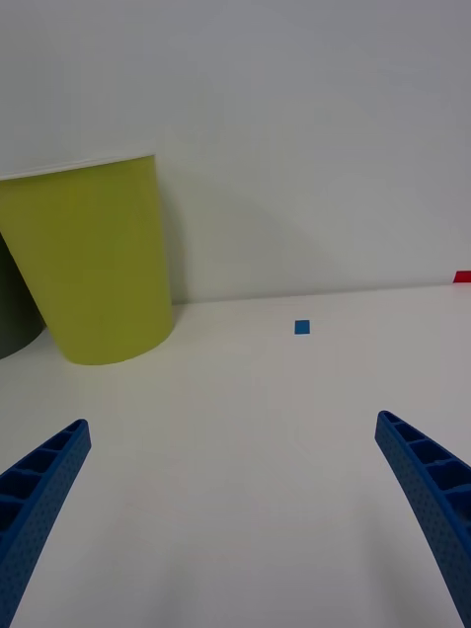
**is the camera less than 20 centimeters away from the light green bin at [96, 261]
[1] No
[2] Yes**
1

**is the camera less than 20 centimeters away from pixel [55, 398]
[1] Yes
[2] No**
2

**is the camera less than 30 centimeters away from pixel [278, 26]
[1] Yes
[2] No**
2

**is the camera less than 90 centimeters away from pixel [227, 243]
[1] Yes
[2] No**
1

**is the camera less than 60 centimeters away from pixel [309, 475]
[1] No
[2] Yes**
2

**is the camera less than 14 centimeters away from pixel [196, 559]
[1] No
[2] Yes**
1

